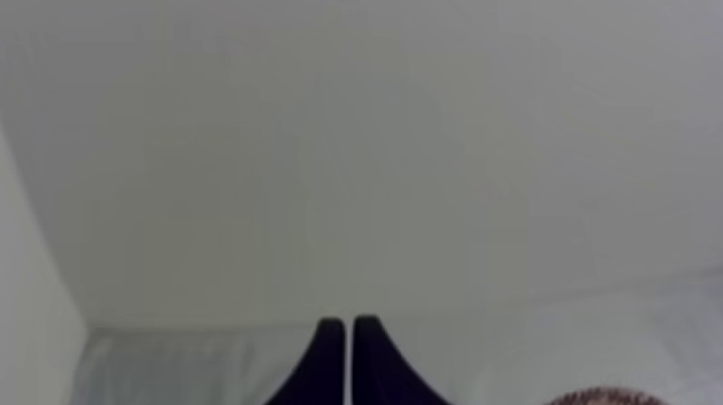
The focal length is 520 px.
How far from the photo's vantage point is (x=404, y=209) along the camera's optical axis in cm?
63.6

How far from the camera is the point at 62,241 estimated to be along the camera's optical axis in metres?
0.615

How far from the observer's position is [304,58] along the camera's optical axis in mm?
522

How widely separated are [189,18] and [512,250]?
0.504m

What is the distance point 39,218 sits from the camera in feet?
1.936

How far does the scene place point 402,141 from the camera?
0.585 metres

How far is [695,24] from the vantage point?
522 millimetres

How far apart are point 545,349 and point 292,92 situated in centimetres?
50.6

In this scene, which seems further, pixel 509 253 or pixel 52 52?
pixel 509 253

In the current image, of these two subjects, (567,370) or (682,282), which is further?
(682,282)

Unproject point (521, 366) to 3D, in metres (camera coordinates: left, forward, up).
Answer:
(-0.229, 0.684, -0.233)

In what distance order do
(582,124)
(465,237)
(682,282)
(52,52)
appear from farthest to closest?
(682,282) → (465,237) → (582,124) → (52,52)

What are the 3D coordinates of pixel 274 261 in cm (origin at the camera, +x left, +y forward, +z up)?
(11.2, 66.1, -7.6)

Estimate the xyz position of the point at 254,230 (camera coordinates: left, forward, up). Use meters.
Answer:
(0.133, 0.637, -0.035)

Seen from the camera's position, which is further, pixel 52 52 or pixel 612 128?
pixel 612 128

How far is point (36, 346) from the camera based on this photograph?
1.787 feet

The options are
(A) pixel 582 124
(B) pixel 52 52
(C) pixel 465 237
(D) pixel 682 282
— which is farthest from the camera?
(D) pixel 682 282

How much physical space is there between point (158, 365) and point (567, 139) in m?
0.640

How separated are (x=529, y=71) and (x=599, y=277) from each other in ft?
1.226

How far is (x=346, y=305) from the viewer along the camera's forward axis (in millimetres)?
718

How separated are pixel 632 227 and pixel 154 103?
0.670m

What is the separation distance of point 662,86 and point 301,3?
1.495ft

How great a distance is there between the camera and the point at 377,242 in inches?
26.00
